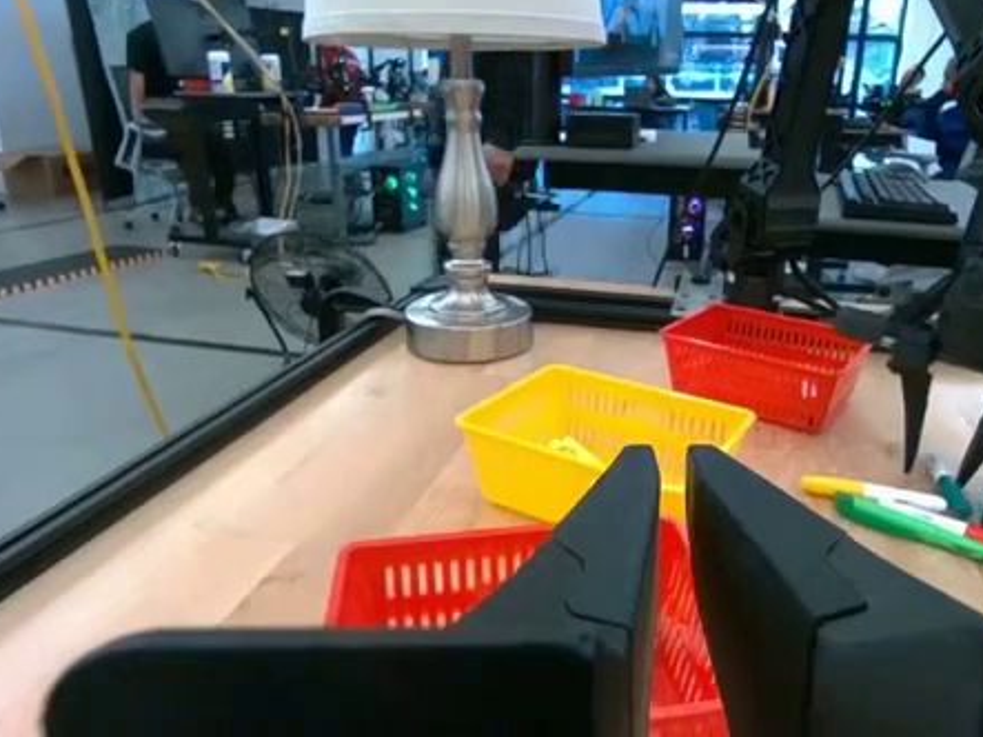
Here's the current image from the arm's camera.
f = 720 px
Q: Name the horizontal side of the gripper, as seen in the picture, where the yellow marker near x=822, y=485 is.
(A) right
(B) left
A: A
Q: Relative to the yellow basket near x=604, y=411, how far left/right, up/down and forward/back is the yellow marker near x=822, y=485, using the camera's directions?
(A) right 0.142 m, up 0.045 m, back 0.035 m
(B) right 0.142 m, down 0.045 m, back 0.035 m
(C) left 0.142 m, up 0.045 m, back 0.035 m
(D) left 0.142 m, down 0.045 m, back 0.035 m
A: B
